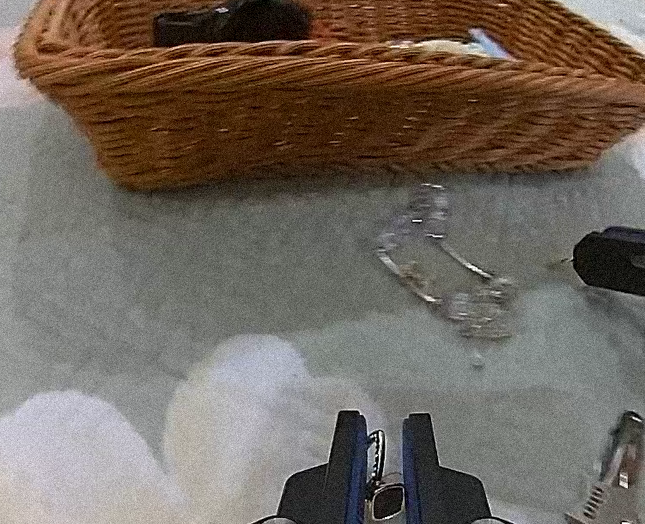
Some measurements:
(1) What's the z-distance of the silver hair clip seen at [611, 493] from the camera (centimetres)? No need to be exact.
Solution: around 11 centimeters
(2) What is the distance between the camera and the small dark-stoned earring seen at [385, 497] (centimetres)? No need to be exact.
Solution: around 12 centimeters
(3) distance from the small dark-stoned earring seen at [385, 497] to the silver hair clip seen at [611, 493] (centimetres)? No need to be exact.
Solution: around 6 centimeters
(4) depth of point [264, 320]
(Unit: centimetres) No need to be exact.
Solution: around 16 centimeters
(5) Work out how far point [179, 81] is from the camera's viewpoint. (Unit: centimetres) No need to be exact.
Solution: around 13 centimeters
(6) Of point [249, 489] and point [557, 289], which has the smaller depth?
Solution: point [249, 489]
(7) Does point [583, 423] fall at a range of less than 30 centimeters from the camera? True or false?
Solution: true
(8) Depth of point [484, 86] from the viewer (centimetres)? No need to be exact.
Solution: around 16 centimeters
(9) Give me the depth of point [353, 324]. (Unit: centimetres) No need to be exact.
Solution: around 16 centimeters
